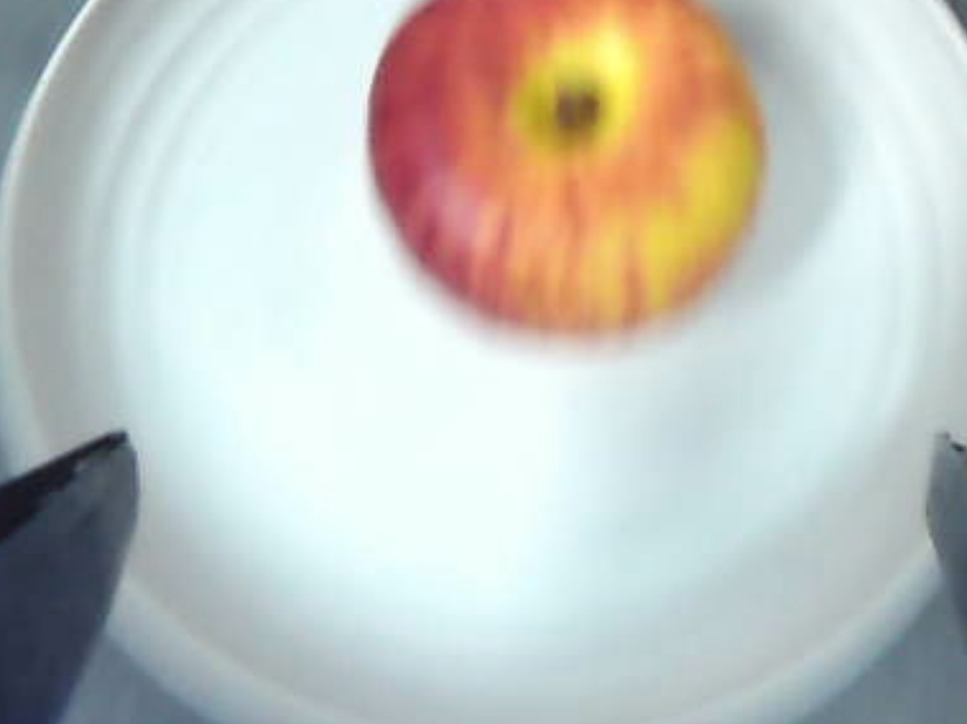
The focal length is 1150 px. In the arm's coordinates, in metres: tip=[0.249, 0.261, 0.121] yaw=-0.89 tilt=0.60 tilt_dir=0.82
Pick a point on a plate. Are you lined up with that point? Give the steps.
Plate: at (445, 551)
Spot straight below the gripper: (598, 482)
Offset right in the image ≈ -0.031 m
Offset up in the image ≈ -0.015 m
Image right, in the arm's axes = (cos(yaw), sin(yaw)) = (cos(-0.89), sin(-0.89)) = (0.629, -0.777)
Image up, in the arm's axes = (-sin(yaw), cos(yaw)) = (0.777, 0.629)
Move = offset right × image right + offset up × image up = -0.031 × (0.629, -0.777) + (-0.015) × (0.777, 0.629) = (-0.031, 0.015) m
Target = tip + move = (0.249, 0.261) + (-0.031, 0.015) = (0.218, 0.276) m
Distance to move = √((-0.031)² + 0.015²) = 0.034 m
Lined up (within 0.02 m)? 0.034 ≥ 0.02, so no
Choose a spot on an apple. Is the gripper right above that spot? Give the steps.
Apple: at (570, 138)
Spot straight below the gripper: (598, 482)
Offset right in the image ≈ -0.002 m
Offset up in the image ≈ 0.053 m
Image right, in the arm's axes = (cos(yaw), sin(yaw)) = (cos(-0.89), sin(-0.89)) = (0.629, -0.777)
Image up, in the arm's axes = (-sin(yaw), cos(yaw)) = (0.777, 0.629)
Move = offset right × image right + offset up × image up = -0.002 × (0.629, -0.777) + 0.053 × (0.777, 0.629) = (0.040, 0.035) m
Target = tip + move = (0.249, 0.261) + (0.040, 0.035) = (0.289, 0.296) m
Distance to move = √(0.040² + 0.035²) = 0.053 m
Lined up (within 0.02 m)? 0.053 ≥ 0.02, so no
